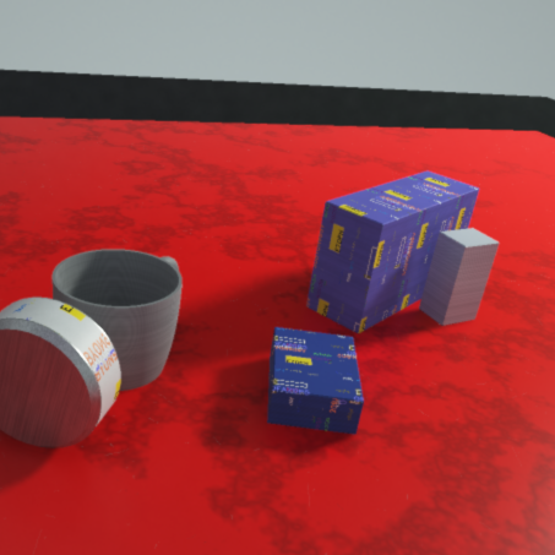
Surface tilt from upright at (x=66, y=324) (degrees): 67
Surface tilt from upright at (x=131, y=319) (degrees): 1
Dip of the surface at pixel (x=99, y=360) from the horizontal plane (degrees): 60
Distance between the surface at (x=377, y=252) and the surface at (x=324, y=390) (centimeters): 14.0
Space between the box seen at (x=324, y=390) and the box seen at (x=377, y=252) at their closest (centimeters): 5.3
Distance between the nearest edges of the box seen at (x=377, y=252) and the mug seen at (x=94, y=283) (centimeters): 11.8
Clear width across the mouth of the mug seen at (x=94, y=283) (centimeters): 8.1
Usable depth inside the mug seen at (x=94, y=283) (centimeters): 6.1
